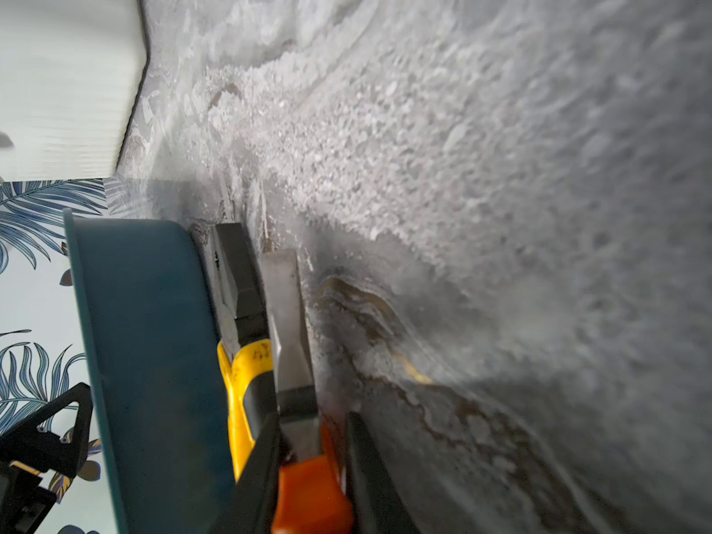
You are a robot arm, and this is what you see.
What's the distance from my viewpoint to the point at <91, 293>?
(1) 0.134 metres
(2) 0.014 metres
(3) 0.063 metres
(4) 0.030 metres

1

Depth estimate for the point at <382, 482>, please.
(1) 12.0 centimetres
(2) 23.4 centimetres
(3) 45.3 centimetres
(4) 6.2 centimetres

4

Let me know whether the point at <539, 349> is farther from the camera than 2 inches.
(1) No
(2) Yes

2

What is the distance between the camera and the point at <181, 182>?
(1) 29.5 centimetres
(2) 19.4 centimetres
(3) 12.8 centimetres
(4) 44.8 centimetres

2

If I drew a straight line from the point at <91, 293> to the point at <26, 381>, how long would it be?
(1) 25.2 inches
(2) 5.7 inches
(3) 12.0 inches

1

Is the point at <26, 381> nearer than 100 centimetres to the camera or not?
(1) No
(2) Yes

2

